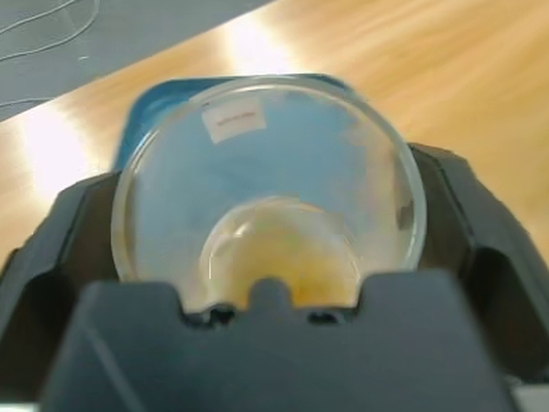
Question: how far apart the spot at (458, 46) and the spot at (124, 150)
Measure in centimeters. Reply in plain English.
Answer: The actual distance between the spot at (458, 46) and the spot at (124, 150) is close to 26.4 centimeters.

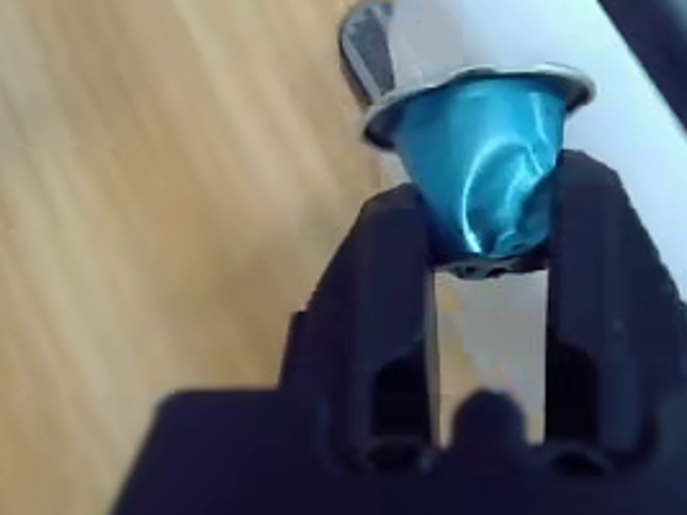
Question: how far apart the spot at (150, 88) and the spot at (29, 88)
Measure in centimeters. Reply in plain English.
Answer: The actual distance between the spot at (150, 88) and the spot at (29, 88) is close to 6.0 centimeters.

